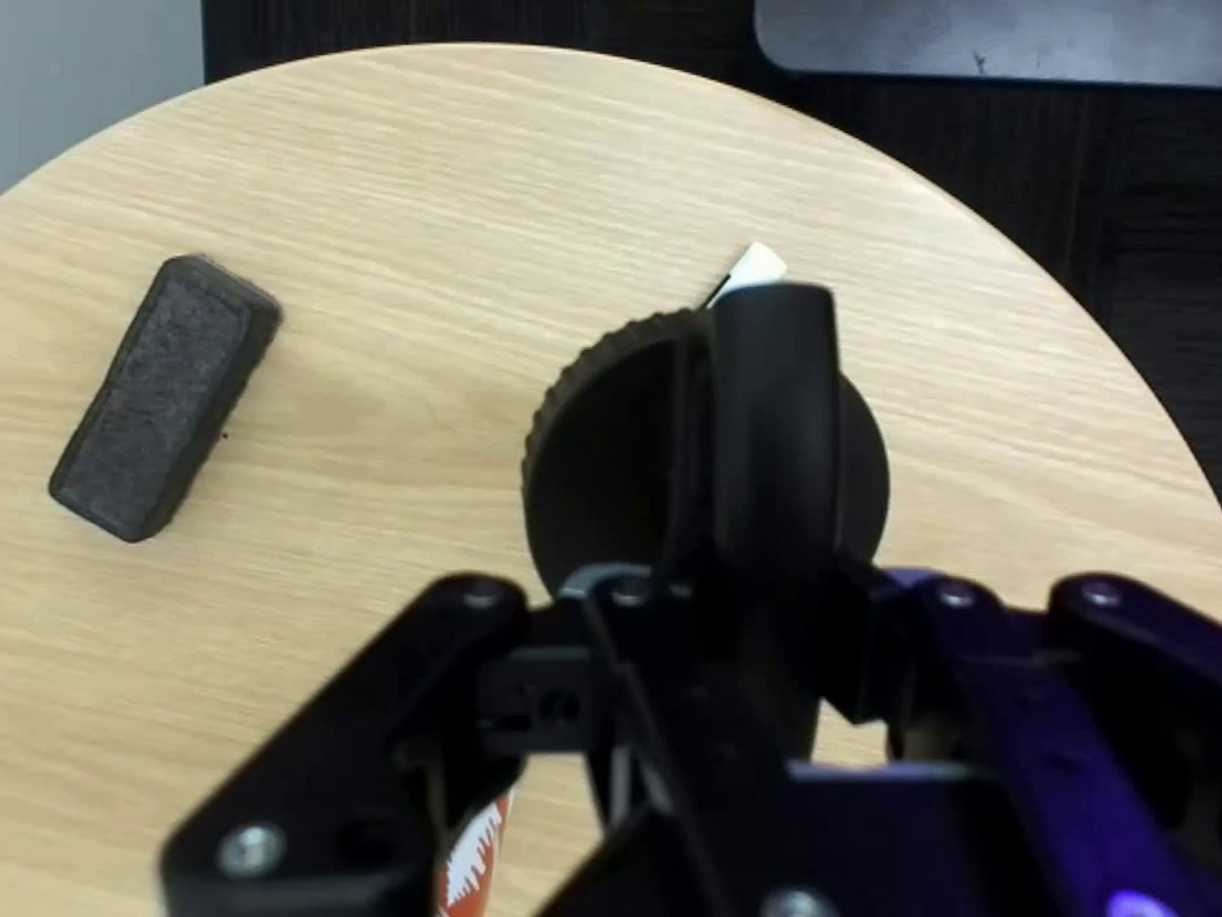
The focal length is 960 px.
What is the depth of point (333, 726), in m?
0.10
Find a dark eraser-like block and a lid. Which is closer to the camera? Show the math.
Dark eraser-like block: pixel (165, 397), depth ≈ 42.0 cm
Lid: pixel (604, 458), depth ≈ 18.7 cm
Compare the depths: 18.7 < 42.0
Answer: lid
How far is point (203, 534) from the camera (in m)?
0.46
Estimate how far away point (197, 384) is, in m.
0.42
